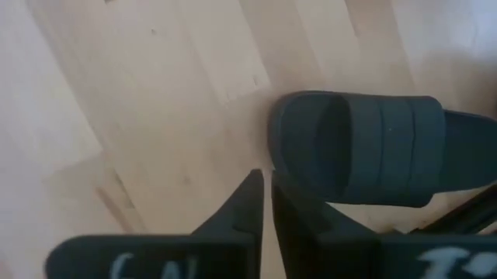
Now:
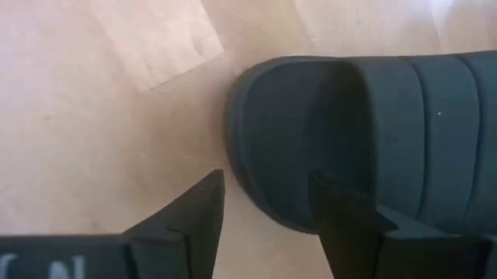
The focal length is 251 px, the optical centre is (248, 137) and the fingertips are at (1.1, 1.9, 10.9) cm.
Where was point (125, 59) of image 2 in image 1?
[214, 86]
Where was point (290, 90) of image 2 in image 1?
[308, 108]
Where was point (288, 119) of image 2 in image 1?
[306, 126]
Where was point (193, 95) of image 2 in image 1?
[250, 109]
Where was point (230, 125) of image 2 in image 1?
[271, 131]
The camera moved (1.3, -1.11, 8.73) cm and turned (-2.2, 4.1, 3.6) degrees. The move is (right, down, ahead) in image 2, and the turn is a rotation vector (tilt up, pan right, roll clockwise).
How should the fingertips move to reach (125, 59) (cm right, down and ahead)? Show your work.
Same point in image 1: (214, 86)
Lens distortion: small
With the camera's turn undone = (214, 86) rotated by (2.2, -4.1, -3.6) degrees = (192, 78)
Disparity in x = 192 − 125 = 67 px
Pixels from centre = 192 − 248 = -56 px
Depth = (focal length × move right − pixels from centre × move ahead) ÷ disparity = (251 × 1.3 − (-56) × 8.73) ÷ 67 = (326.3 − (-488.88)) ÷ 67 = 815.18 ÷ 67 = 12.2 cm
Right of the camera = (x − centre x) × depth ÷ focal length = (125 − 248) × 12.2 ÷ 251 = -6.0 cm
Down from the camera = (y − centre y) × depth ÷ focal length = (59 − 137) × 12.2 ÷ 251 = -3.8 cm
Offset = (right, down, depth) − fingertips = (-6.0, -3.8, 12.2) − (1.1, 1.9, 10.9) = (-7.1, -5.7, 1.3) cm
Would the fingertips close on that exact spot? no
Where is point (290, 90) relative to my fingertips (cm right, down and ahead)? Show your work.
Same point in image 1: (308, 108)
Lens distortion: small
With the camera's turn undone = (308, 108) rotated by (2.2, -4.1, -3.6) degrees = (287, 96)
Disparity in y = 96 − 90 = 6 px, too small to triangulate
Depth ≈ 11.9 cm
Right of the camera = (x − centre x) × depth ÷ focal length = (290 − 248) × 11.9 ÷ 251 = 2.0 cm
Down from the camera = (y − centre y) × depth ÷ focal length = (90 − 137) × 11.9 ÷ 251 = -2.2 cm
Offset = (right, down, depth) − fingertips = (2.0, -2.2, 11.9) − (1.1, 1.9, 10.9) = (0.9, -4.1, 1.0) cm
Would the fingertips close on that exact spot? no
